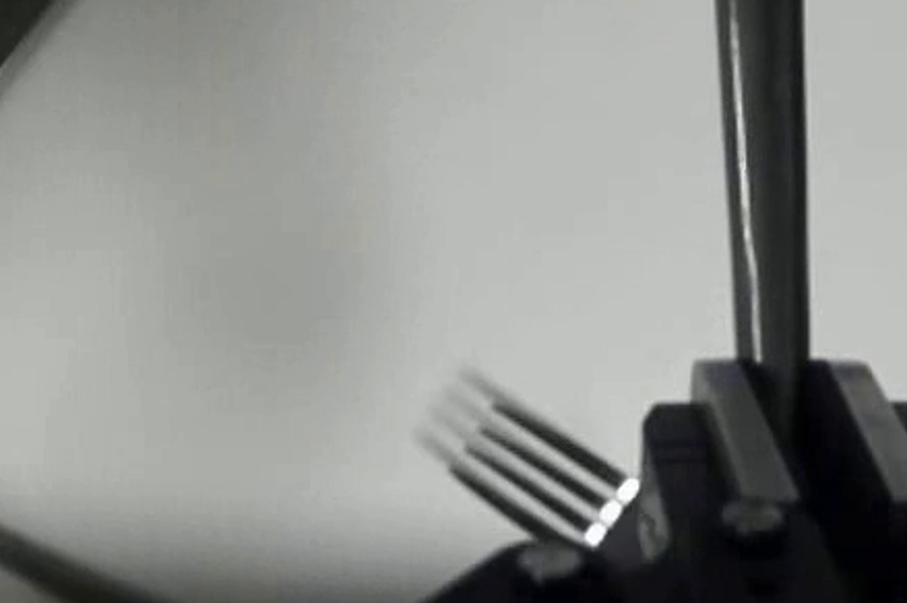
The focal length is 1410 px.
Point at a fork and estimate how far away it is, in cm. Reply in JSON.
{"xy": [554, 488], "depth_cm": 33.4}
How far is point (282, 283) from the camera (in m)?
0.322
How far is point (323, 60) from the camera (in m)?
0.319
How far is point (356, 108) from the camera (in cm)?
32.1
